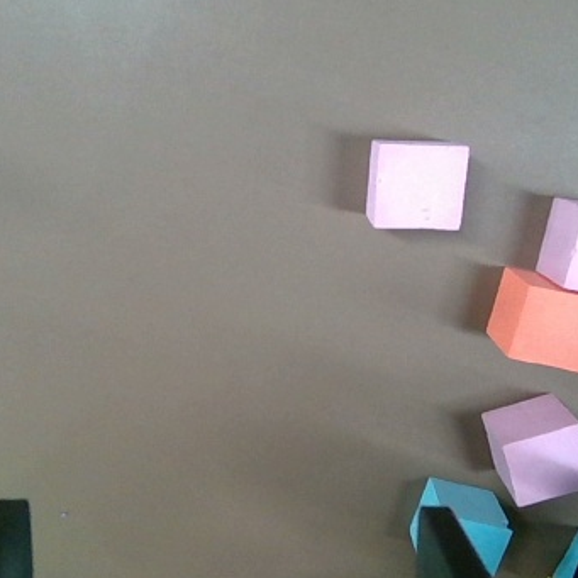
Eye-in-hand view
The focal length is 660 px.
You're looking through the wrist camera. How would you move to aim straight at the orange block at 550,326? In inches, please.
right: 9 inches, up: 0 inches
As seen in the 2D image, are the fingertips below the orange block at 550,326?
yes
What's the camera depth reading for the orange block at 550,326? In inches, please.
19 inches
